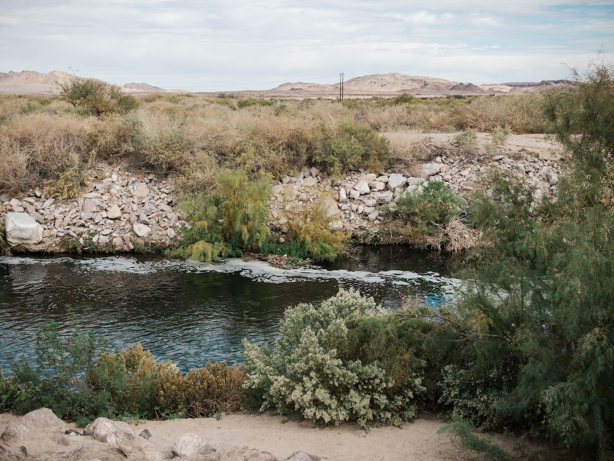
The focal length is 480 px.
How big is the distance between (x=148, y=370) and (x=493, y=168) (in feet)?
19.9

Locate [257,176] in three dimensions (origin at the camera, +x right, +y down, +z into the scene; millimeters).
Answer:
(-1928, -2101, 18642)

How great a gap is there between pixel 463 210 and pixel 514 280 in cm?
1163

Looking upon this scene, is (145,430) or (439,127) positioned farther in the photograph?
(439,127)

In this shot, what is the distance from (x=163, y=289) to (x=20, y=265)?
17.6 ft

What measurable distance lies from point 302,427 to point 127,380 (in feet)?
9.01

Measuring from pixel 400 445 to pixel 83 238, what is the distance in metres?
14.1

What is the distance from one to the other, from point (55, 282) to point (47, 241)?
153 inches

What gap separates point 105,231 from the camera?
16.6 meters

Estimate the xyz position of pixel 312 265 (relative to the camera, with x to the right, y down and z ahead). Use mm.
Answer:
(164, 1105, 15151)

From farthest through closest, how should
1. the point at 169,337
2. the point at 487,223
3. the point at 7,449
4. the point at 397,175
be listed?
1. the point at 397,175
2. the point at 169,337
3. the point at 487,223
4. the point at 7,449

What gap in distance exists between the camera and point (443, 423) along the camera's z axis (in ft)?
20.8

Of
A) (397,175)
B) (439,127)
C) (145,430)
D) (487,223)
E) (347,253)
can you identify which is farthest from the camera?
(439,127)

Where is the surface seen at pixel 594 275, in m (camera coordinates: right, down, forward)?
(2.84, 0.45, 4.79)

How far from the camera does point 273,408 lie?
7.06 m

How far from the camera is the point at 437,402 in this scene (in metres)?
6.66

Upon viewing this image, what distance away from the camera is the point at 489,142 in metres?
21.3

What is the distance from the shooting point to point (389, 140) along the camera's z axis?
811 inches

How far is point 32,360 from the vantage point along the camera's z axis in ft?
27.0

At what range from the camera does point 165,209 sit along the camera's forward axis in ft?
57.5

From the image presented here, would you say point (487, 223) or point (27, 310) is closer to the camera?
point (487, 223)

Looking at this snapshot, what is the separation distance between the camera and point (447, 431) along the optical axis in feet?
19.6

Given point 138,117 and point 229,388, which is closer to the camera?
point 229,388
